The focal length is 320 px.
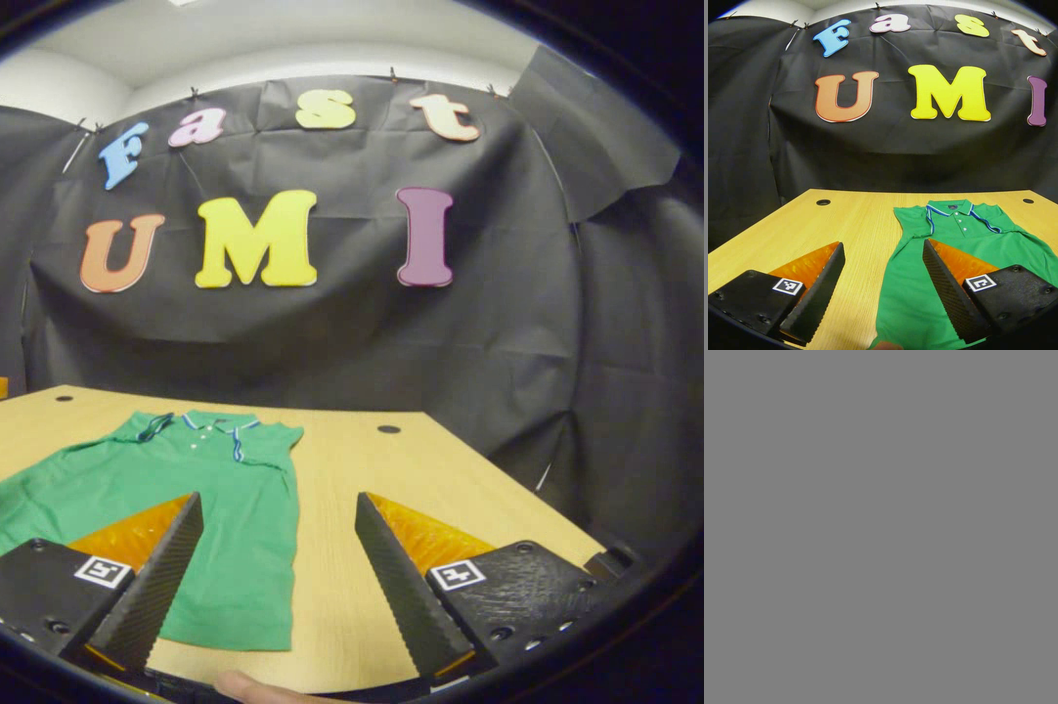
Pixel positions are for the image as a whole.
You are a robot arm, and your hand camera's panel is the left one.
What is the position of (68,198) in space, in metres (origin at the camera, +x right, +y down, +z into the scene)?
(-1.061, -0.738, 0.700)

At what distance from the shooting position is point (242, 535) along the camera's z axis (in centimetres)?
27.7

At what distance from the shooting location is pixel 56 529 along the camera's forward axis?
16.7 centimetres

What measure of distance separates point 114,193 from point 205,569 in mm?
1263

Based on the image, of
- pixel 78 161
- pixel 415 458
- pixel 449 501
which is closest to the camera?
pixel 449 501

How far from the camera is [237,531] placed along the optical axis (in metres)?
0.28

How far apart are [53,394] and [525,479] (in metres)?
1.40

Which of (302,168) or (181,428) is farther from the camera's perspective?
(302,168)

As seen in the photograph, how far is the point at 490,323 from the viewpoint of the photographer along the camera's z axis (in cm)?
76.6

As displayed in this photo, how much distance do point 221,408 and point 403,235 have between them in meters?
0.69

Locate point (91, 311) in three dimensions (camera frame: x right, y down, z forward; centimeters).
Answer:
(-81.0, -15.9, 72.9)

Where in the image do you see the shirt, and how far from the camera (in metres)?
[233,528], 0.286 metres

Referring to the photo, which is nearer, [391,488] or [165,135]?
[391,488]

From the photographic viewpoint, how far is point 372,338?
81.8 cm

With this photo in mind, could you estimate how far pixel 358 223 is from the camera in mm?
756

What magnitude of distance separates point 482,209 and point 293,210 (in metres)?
0.53

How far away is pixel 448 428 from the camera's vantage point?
80.7 centimetres

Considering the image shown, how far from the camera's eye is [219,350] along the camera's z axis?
0.79 m
